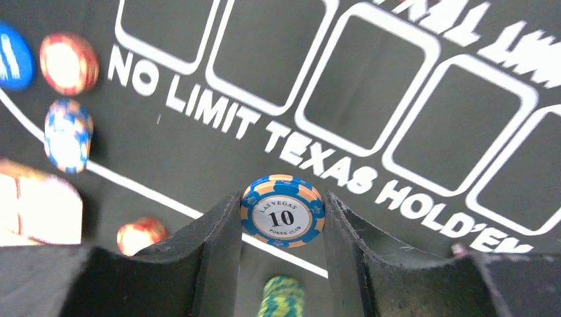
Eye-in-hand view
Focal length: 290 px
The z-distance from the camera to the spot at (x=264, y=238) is 14.5 cm.
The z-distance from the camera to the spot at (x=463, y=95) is 20.9 cm.
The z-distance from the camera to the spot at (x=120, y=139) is 26.0 cm.
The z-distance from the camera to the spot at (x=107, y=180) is 27.8 cm.
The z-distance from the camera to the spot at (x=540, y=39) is 19.1 cm.
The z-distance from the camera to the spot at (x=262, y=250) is 28.4 cm.
